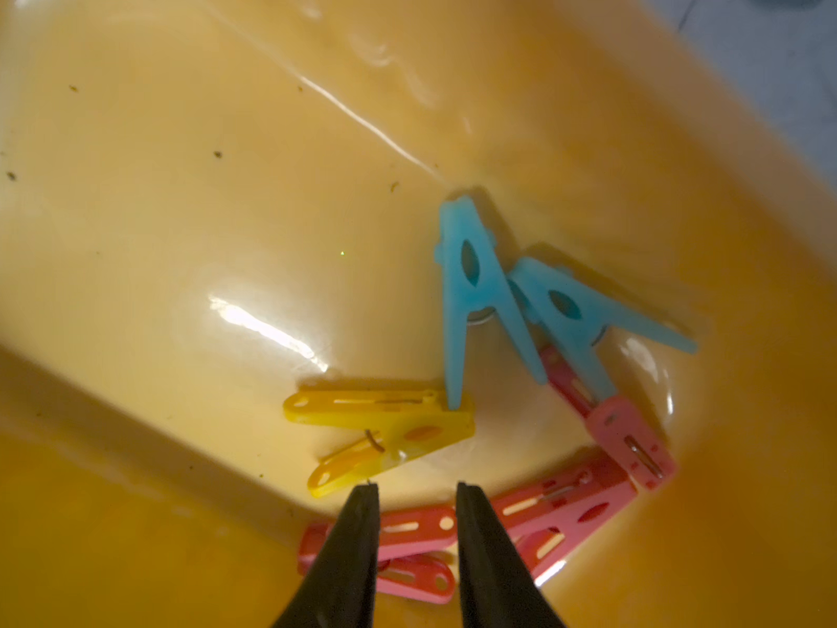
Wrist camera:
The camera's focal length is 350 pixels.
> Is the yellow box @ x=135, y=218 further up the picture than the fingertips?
Yes
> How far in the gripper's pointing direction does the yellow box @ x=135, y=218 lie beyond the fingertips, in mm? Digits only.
36
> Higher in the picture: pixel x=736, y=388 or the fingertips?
Pixel x=736, y=388
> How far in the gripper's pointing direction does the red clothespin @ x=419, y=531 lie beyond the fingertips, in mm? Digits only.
14
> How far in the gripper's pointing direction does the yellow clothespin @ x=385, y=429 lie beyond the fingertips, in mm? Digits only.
17
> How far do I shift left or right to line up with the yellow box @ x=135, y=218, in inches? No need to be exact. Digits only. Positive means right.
-3
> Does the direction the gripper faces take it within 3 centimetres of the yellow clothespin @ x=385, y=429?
Yes
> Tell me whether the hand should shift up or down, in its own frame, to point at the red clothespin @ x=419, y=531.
down
